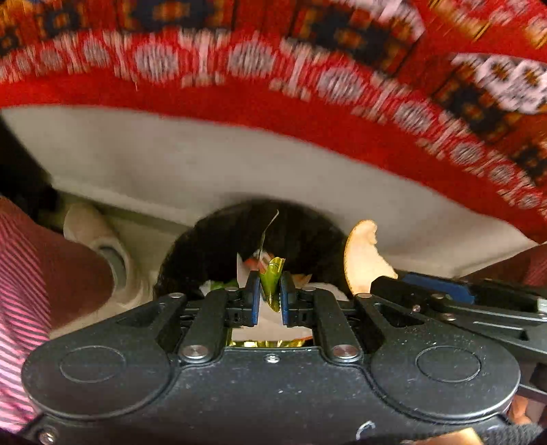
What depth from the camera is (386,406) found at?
0.125 ft

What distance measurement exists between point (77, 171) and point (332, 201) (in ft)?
1.442

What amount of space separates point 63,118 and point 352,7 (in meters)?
0.346

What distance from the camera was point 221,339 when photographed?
2.58 inches

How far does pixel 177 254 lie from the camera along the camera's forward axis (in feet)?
0.921

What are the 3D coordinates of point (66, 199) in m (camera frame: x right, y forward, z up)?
(-0.469, 0.444, 0.037)

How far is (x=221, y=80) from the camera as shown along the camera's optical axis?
12.3cm

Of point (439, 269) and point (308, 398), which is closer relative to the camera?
point (308, 398)

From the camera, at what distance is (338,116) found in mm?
142

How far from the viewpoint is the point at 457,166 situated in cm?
14.6

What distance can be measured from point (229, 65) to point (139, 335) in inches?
4.94

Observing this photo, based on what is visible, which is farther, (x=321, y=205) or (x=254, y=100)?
(x=321, y=205)

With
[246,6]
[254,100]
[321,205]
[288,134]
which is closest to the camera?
[246,6]

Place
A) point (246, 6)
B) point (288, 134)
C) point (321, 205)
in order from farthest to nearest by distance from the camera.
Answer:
point (321, 205), point (288, 134), point (246, 6)

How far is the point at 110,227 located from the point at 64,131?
235mm

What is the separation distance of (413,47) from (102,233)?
513 millimetres

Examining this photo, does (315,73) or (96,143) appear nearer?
(315,73)

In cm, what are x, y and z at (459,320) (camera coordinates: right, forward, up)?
(7.5, 7.5, -4.2)

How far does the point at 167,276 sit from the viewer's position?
0.266m

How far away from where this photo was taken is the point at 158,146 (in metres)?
0.279

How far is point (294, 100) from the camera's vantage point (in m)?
0.136

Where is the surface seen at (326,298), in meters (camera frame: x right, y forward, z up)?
(0.021, 0.094, -0.032)

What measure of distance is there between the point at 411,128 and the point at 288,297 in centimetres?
12.3
